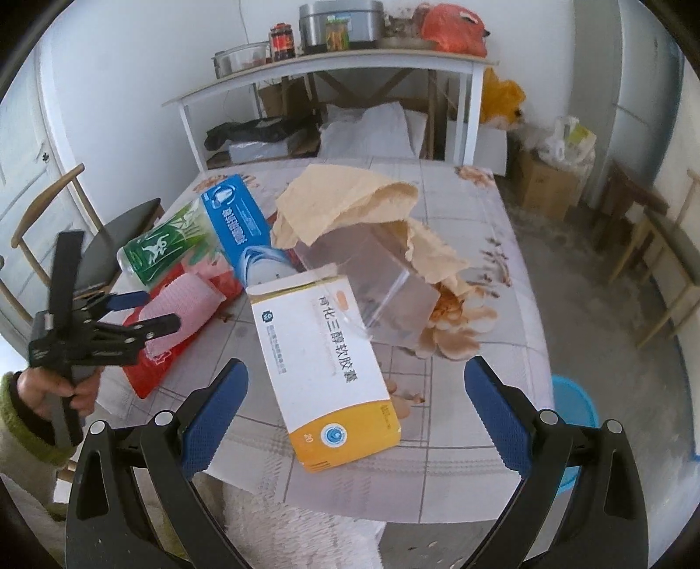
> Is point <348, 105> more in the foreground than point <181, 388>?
No
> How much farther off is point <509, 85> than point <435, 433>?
About 87.1 centimeters
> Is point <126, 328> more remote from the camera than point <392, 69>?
No
